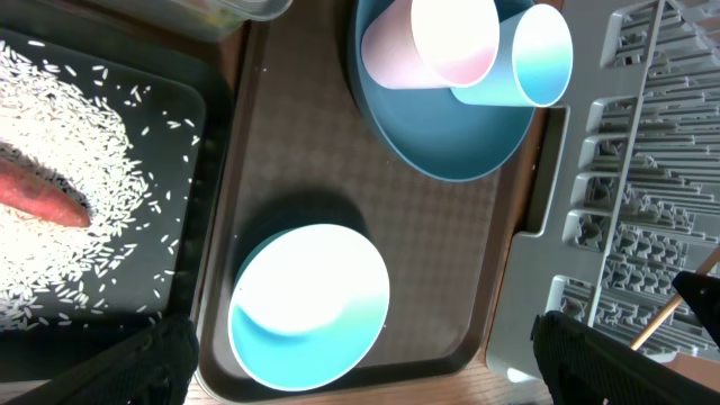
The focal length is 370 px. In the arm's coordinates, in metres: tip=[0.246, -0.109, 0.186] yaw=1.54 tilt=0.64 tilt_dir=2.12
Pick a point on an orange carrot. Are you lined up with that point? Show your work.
Orange carrot: pixel (41, 197)
Where the gripper would land if lowered straight down: (219, 222)
Error right in the picture: about -0.092 m
Error up in the picture: about 0.022 m
Picture right, in the arm's axes = (cos(yaw), sin(yaw)) = (cos(1.54), sin(1.54)) = (0.031, 1.000)
Picture up, in the arm's axes = (-sin(yaw), cos(yaw)) = (-1.000, 0.031)
Move = error right * picture right + error up * picture up = -0.092 * (0.031, 1.000) + 0.022 * (-1.000, 0.031) = (-0.025, -0.091) m
Target = tip + move = (0.246, -0.109) + (-0.025, -0.091) = (0.221, -0.200) m
Length of the move = sqrt((-0.025)^2 + (-0.091)^2) = 0.094 m
Lined up (within 0.02 m)? 0.094 >= 0.02, so no
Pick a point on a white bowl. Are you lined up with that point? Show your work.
White bowl: pixel (309, 306)
Where the gripper would land if lowered straight down: (219, 222)
Error right in the picture: about 0.067 m
Error up in the picture: about -0.076 m
Picture right, in the arm's axes = (cos(yaw), sin(yaw)) = (cos(1.54), sin(1.54)) = (0.031, 1.000)
Picture up, in the arm's axes = (-sin(yaw), cos(yaw)) = (-1.000, 0.031)
Move = error right * picture right + error up * picture up = 0.067 * (0.031, 1.000) + (-0.076) * (-1.000, 0.031) = (0.078, 0.065) m
Target = tip + move = (0.246, -0.109) + (0.078, 0.065) = (0.324, -0.044) m
Length of the move = sqrt(0.078^2 + 0.065^2) = 0.102 m
Lined up (within 0.02 m)? 0.102 >= 0.02, so no
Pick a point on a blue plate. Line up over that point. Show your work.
Blue plate: pixel (451, 134)
Where the gripper would land if lowered straight down: (219, 222)
Error right in the picture: about 0.211 m
Error up in the picture: about 0.068 m
Picture right, in the arm's axes = (cos(yaw), sin(yaw)) = (cos(1.54), sin(1.54)) = (0.031, 1.000)
Picture up, in the arm's axes = (-sin(yaw), cos(yaw)) = (-1.000, 0.031)
Move = error right * picture right + error up * picture up = 0.211 * (0.031, 1.000) + 0.068 * (-1.000, 0.031) = (-0.061, 0.213) m
Target = tip + move = (0.246, -0.109) + (-0.061, 0.213) = (0.185, 0.104) m
Length of the move = sqrt((-0.061)^2 + 0.213^2) = 0.222 m
Lined up to begin with (within 0.02 m)? 0.222 >= 0.02, so no
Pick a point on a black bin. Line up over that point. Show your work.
Black bin: pixel (192, 169)
Where the gripper would land if lowered straight down: (219, 222)
Error right in the picture: about -0.015 m
Error up in the picture: about 0.037 m
Picture right, in the arm's axes = (cos(yaw), sin(yaw)) = (cos(1.54), sin(1.54)) = (0.031, 1.000)
Picture up, in the arm's axes = (-sin(yaw), cos(yaw)) = (-1.000, 0.031)
Move = error right * picture right + error up * picture up = -0.015 * (0.031, 1.000) + 0.037 * (-1.000, 0.031) = (-0.037, -0.014) m
Target = tip + move = (0.246, -0.109) + (-0.037, -0.014) = (0.209, -0.123) m
Length of the move = sqrt((-0.037)^2 + (-0.014)^2) = 0.040 m
Lined up to begin with (within 0.02 m)? 0.040 >= 0.02, so no
